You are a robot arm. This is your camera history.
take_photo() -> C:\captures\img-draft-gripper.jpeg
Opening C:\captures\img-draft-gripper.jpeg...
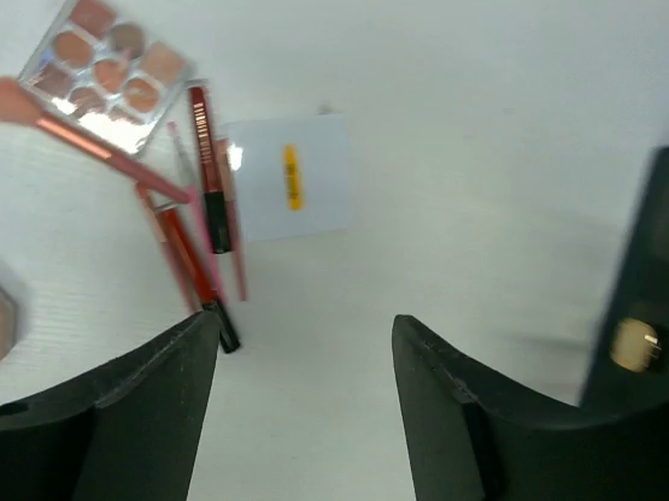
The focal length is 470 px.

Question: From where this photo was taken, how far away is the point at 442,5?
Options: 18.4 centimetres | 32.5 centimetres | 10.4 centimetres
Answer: 32.5 centimetres

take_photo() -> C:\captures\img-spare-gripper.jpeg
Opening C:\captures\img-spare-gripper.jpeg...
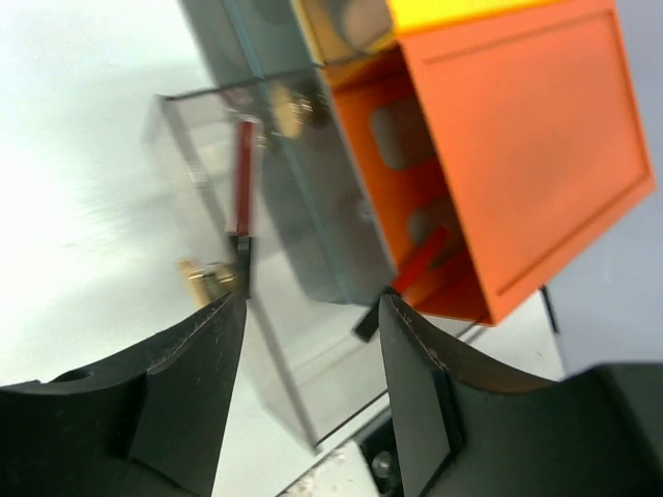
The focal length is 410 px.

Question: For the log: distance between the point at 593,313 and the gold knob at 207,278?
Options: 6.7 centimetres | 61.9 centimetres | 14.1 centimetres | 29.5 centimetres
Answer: 61.9 centimetres

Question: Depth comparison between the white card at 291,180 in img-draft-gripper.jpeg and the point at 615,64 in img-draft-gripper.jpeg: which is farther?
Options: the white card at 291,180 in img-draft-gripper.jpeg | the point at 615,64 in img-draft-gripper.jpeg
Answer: the point at 615,64 in img-draft-gripper.jpeg

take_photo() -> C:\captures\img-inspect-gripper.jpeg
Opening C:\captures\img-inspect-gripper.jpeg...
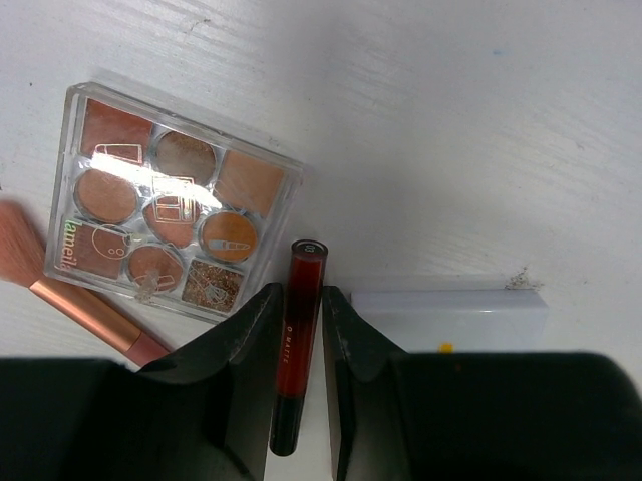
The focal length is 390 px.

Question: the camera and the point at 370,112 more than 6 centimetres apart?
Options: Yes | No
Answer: Yes

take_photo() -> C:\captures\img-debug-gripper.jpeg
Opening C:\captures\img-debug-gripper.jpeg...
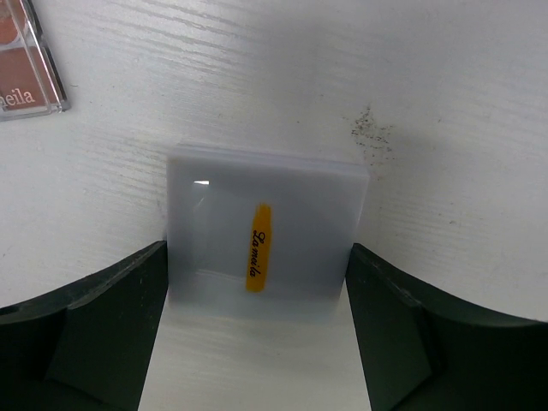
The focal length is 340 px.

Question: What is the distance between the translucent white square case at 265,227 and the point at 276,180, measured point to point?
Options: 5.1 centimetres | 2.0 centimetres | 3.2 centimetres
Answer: 2.0 centimetres

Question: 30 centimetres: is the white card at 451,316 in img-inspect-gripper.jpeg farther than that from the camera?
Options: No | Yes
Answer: No

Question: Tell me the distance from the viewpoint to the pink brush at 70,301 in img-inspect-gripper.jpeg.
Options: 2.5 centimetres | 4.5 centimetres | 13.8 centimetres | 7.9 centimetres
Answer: 13.8 centimetres

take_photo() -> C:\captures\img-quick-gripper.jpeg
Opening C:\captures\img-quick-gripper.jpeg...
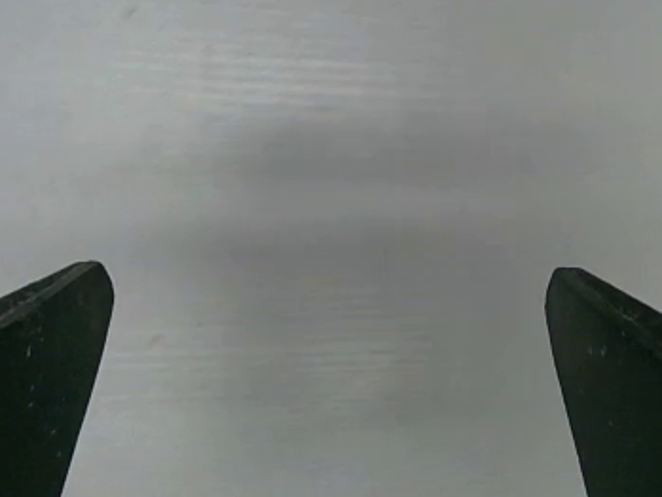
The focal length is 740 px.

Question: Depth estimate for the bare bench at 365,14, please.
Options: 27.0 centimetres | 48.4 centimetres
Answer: 27.0 centimetres

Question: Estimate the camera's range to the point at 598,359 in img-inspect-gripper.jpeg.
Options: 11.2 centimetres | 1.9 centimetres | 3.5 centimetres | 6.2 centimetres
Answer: 3.5 centimetres

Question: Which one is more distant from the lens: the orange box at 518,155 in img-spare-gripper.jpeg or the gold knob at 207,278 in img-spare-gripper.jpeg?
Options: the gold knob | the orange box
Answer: the orange box

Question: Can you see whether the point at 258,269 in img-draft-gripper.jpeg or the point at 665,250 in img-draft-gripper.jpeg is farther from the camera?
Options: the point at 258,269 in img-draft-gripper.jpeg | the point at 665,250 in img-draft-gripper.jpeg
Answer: the point at 665,250 in img-draft-gripper.jpeg

